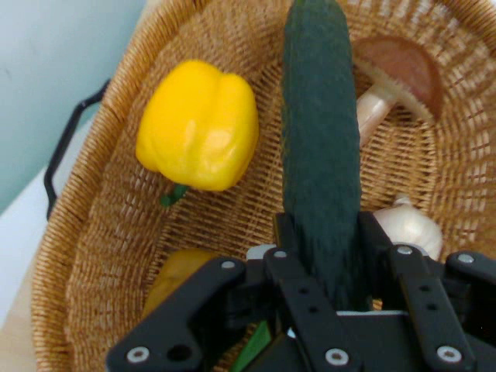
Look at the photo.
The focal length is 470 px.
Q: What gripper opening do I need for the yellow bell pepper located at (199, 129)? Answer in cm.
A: About 7.2 cm
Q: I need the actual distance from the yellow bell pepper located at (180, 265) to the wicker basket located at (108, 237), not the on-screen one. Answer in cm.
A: About 6.4 cm
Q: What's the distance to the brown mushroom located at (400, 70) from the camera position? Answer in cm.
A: About 28.7 cm
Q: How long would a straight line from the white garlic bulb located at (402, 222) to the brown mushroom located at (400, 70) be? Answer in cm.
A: About 9.3 cm
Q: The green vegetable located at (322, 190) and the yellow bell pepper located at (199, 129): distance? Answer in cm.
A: About 11.7 cm
